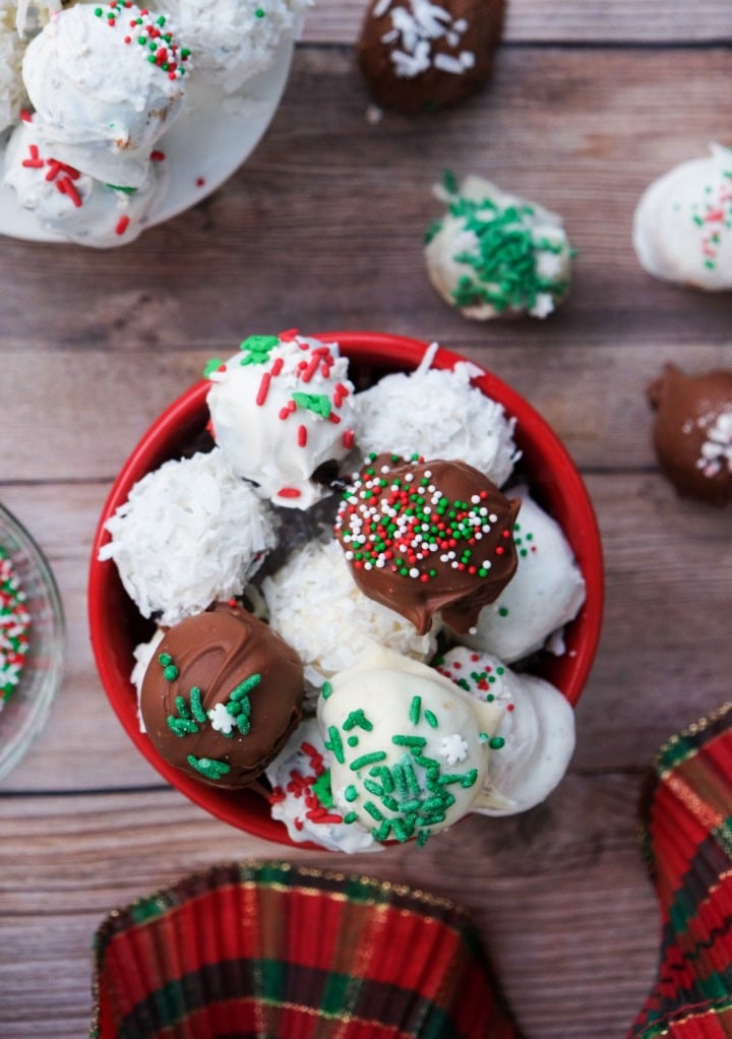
the red ceramic bowl rim seen at (150, 456) width (real) (m): 0.121
line length the red ceramic bowl rim seen at (150, 456) to the milk chocolate truffle seen at (427, 537) (m): 0.077
the milk chocolate truffle seen at (427, 537) width (m): 0.039
